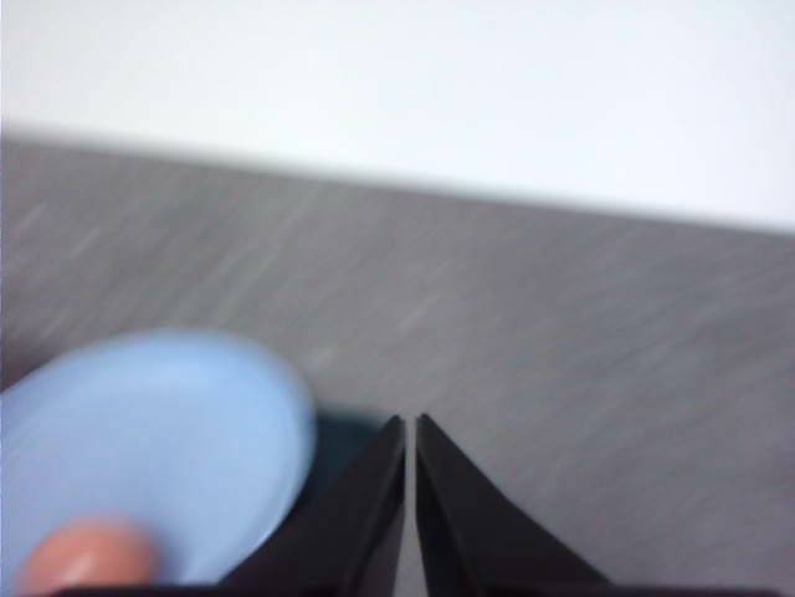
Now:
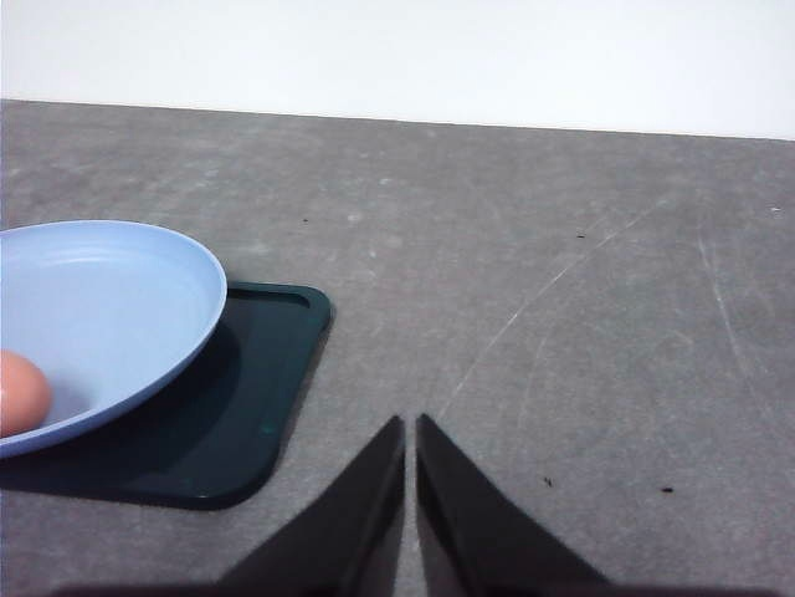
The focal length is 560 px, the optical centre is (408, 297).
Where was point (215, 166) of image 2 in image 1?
[276, 243]
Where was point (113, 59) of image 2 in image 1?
[176, 110]
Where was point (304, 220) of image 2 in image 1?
[364, 321]
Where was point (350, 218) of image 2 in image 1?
[407, 321]
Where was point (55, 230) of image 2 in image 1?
[144, 344]
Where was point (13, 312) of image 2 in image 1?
[108, 433]
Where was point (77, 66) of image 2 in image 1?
[139, 113]
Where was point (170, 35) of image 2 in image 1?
[234, 95]
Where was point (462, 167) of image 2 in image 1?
[510, 259]
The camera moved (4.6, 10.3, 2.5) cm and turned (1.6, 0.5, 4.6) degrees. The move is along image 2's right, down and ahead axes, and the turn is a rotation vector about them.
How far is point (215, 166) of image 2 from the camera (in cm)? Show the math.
Same point in image 1: (276, 243)
Lens distortion: small
With the camera's turn undone = (276, 243) rotated by (-1.6, -0.5, -4.6) degrees = (268, 270)
Shift in y = 270 − 166 = 104 px
Pixels from centre = 270 − 297 = -27 px
Depth = (focal length × move down − pixels from centre × move ahead) ÷ shift = (560 × 10.3 − (-27) × 2.5) ÷ 104 = (5768 − (-67.5)) ÷ 104 = 5835.5 ÷ 104 = 56.1 cm
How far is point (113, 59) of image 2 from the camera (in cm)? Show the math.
Same point in image 1: (176, 110)
Lens distortion: small
With the camera's turn undone = (176, 110) rotated by (-1.6, -0.5, -4.6) degrees = (159, 146)
Shift in y = 146 − 59 = 87 px
Pixels from centre = 146 − 297 = -151 px
Depth = (focal length × move down − pixels from centre × move ahead) ÷ shift = (560 × 10.3 − (-151) × 2.5) ÷ 87 = (5768 − (-377.5)) ÷ 87 = 6145.5 ÷ 87 = 70.6 cm
